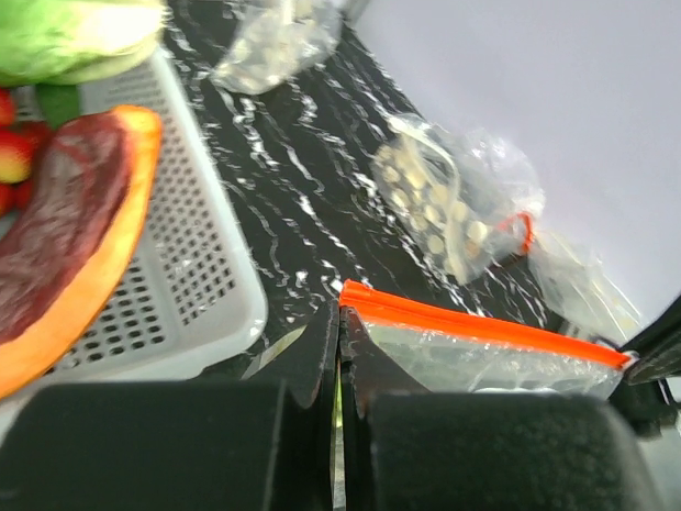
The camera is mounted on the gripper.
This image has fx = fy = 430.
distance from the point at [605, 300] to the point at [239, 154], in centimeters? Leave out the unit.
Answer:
53.9
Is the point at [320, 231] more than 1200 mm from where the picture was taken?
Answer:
No
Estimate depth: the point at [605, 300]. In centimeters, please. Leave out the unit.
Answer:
60.1
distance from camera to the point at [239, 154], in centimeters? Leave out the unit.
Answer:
51.7
